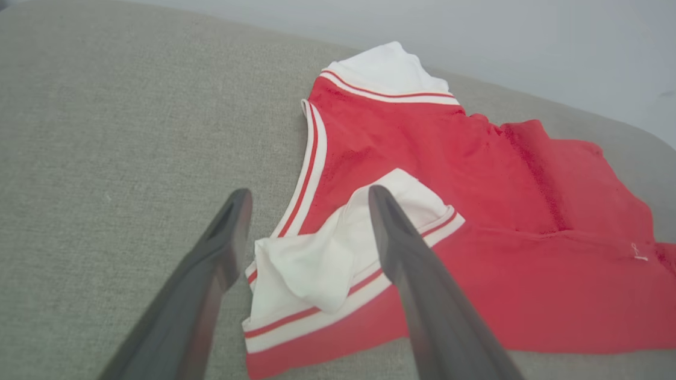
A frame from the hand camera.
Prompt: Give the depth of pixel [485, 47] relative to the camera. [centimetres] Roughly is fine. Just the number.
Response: 56

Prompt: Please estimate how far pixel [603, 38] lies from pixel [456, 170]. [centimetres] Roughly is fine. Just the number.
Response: 55

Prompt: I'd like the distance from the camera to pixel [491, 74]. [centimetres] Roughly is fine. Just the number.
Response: 61

